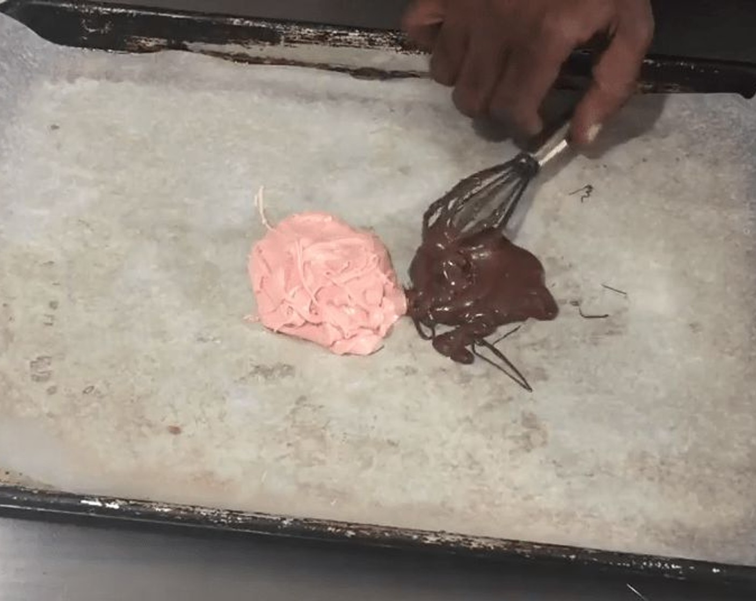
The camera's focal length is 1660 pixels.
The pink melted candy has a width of 91 millimetres.
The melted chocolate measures 88 millimetres across.
